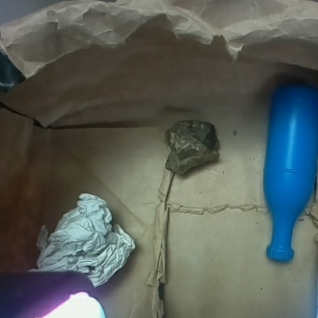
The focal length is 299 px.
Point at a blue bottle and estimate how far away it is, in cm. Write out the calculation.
Location: (293, 159)
Endpoints: (280, 261), (299, 84)
Apparent size = √((299 − 280)² + (261 − 84)²) = 178 px
True size ≈ 11.2 cm
Depth = focal length × true size ÷ apparent size = 299 × 11.2 ÷ 178 = 18.8 cm
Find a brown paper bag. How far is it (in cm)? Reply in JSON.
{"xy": [195, 20], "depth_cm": 11.4}
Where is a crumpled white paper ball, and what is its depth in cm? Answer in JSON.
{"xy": [87, 239], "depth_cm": 17.2}
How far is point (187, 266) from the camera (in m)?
0.204
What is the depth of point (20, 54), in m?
0.110
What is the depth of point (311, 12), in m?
0.112
